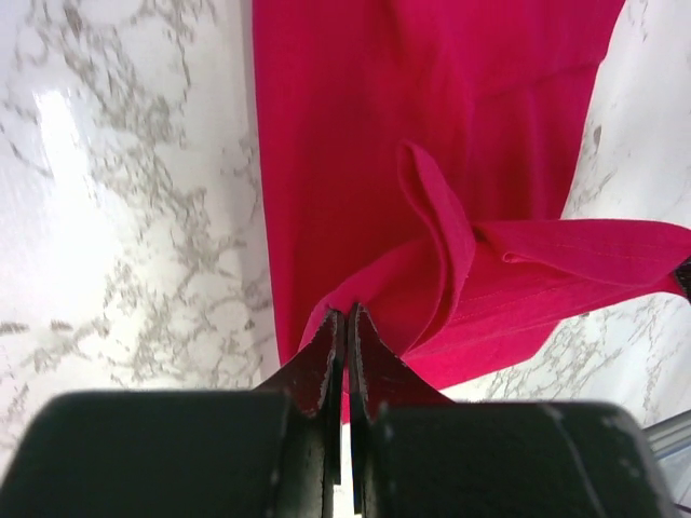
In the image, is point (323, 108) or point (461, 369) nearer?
point (323, 108)

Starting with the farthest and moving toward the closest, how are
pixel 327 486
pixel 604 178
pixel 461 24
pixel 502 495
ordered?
pixel 604 178 > pixel 461 24 > pixel 327 486 > pixel 502 495

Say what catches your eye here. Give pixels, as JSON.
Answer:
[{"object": "folded hem", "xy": [458, 255]}]

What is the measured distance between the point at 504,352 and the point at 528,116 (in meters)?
0.170

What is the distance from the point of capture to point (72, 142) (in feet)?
0.567

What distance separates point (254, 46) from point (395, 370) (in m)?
0.156

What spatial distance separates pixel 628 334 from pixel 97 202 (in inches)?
18.44

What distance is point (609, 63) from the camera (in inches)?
10.25

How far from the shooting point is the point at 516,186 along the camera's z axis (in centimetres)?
26.0

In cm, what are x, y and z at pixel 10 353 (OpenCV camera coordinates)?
(-16.3, 4.4, 20.0)

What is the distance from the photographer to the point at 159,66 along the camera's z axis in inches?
6.80

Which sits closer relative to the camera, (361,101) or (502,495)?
(502,495)

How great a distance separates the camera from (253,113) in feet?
0.640

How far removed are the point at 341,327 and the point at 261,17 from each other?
0.138m

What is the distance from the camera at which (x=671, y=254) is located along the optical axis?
0.210 m

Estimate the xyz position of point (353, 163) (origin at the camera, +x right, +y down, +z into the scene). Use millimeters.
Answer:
(1, -50, 216)

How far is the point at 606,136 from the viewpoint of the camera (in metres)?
0.288

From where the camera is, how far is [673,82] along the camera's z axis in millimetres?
289
